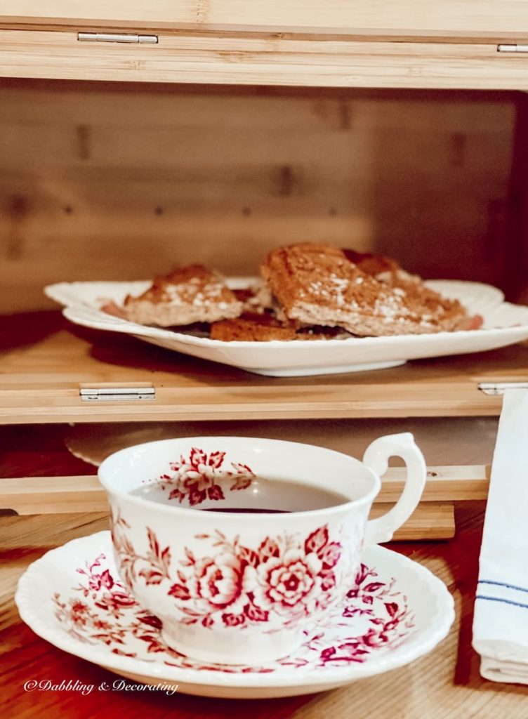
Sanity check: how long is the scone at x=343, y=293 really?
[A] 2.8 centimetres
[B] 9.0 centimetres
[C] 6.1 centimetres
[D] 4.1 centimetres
B
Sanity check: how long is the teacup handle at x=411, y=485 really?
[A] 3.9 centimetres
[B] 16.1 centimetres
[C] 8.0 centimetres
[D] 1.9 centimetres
A
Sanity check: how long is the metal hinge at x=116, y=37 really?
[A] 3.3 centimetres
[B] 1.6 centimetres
A
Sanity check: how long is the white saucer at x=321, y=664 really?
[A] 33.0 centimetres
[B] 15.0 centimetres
B
